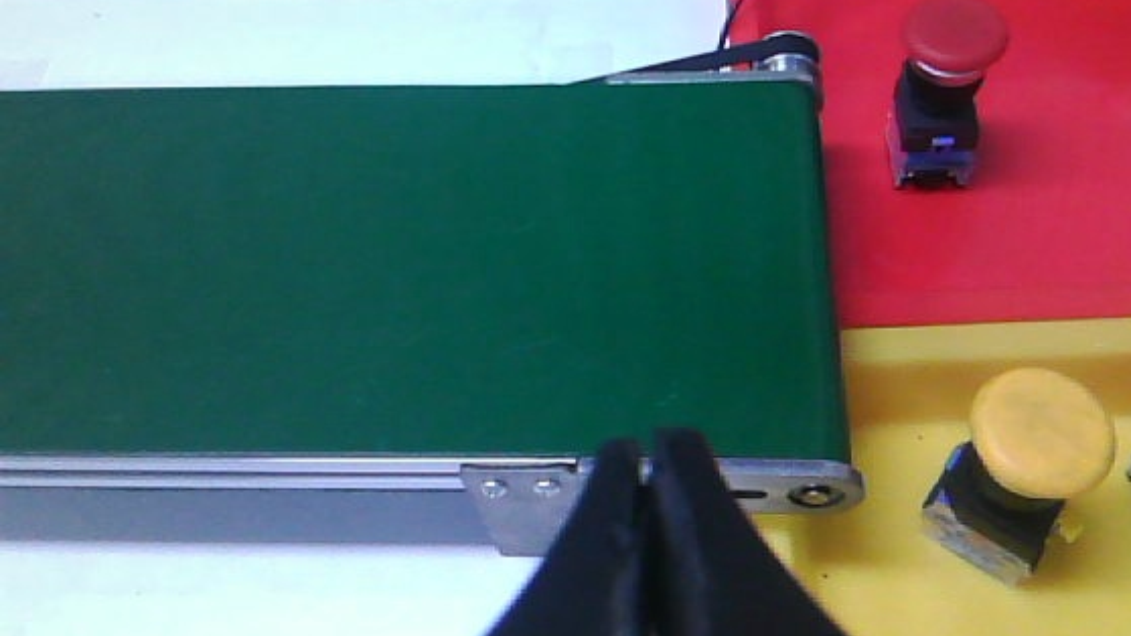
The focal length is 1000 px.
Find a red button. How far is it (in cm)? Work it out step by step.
Position in the image: (957, 33)
Opposite edges: (902, 34), (1008, 34)
Size in pixels = 1008 - 902 = 106 px
Real size ≈ 3.6 cm
Depth = focal length * real size / size in pixels = 1000 * 3.6 / 106 = 34.0 cm
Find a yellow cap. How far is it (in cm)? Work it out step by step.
Position in the image: (1042, 432)
Opposite edges: (971, 432), (1113, 432)
Size in pixels = 1113 - 971 = 142 px
Real size ≈ 3.7 cm
Depth = focal length * real size / size in pixels = 1000 * 3.7 / 142 = 26.1 cm
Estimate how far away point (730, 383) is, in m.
0.292
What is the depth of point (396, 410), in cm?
29.4
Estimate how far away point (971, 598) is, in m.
0.317
